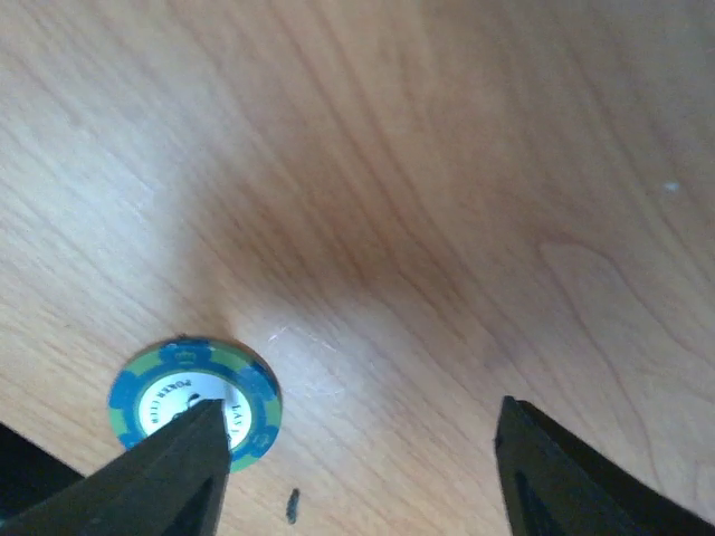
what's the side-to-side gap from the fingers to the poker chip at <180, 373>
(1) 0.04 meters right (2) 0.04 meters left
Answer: 2
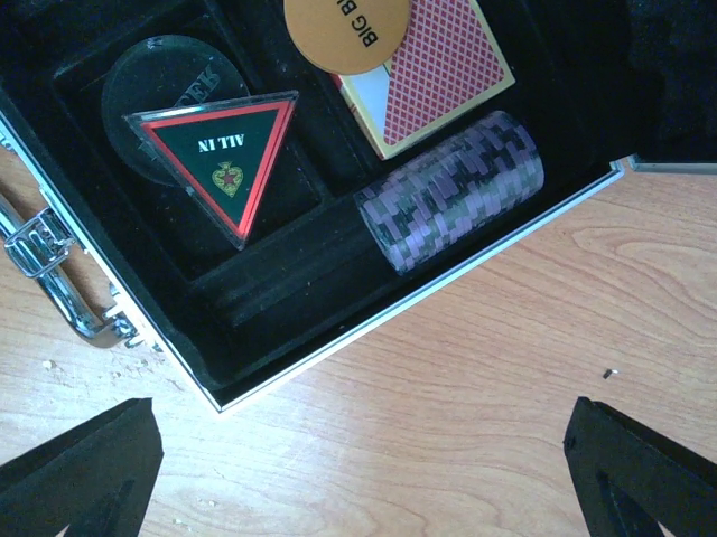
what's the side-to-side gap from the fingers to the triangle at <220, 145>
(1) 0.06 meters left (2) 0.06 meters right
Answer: 1
